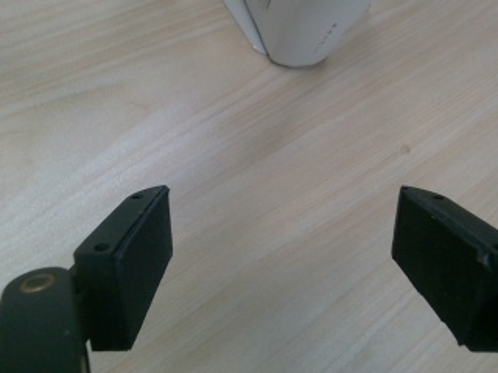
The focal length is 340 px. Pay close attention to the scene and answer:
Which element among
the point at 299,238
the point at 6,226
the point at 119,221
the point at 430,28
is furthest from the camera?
the point at 430,28

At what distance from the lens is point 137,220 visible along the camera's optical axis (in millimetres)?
80

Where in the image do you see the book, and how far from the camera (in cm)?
(301, 32), 16.3 cm

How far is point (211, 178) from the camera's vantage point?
16.9 cm

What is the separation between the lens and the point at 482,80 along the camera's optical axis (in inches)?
8.92

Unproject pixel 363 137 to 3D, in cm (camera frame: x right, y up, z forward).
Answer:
(6.6, 2.8, 19.5)

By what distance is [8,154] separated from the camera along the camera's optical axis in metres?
0.148

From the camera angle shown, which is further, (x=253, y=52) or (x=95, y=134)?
(x=253, y=52)

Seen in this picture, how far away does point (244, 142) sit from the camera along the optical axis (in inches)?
6.95

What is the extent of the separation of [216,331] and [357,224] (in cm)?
9.1

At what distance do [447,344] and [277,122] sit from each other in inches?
6.03

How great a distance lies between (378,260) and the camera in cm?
18.3

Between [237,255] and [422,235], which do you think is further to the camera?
[237,255]

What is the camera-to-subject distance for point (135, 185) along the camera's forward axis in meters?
0.159

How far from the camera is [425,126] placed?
207 millimetres

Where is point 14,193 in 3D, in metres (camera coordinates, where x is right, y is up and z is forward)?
(-0.102, -0.003, 0.146)

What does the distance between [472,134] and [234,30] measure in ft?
0.536

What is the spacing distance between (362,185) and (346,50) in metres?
0.083
